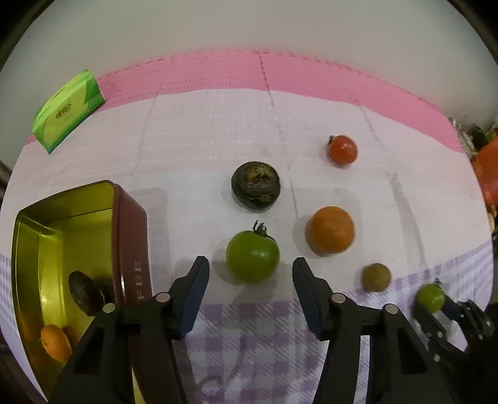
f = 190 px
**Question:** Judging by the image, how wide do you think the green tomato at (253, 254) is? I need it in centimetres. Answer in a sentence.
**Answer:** The span of the green tomato at (253, 254) from edge to edge is 3.4 centimetres.

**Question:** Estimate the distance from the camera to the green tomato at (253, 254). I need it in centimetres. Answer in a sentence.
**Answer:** Measured from the camera, the green tomato at (253, 254) is 11.5 centimetres away.

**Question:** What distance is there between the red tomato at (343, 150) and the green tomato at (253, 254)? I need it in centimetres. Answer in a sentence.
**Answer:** Going straight from the red tomato at (343, 150) to the green tomato at (253, 254) covers 13.3 centimetres.

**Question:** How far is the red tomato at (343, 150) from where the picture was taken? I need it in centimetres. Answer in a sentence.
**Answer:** Along the camera's viewing axis, the red tomato at (343, 150) is 16.5 centimetres out.

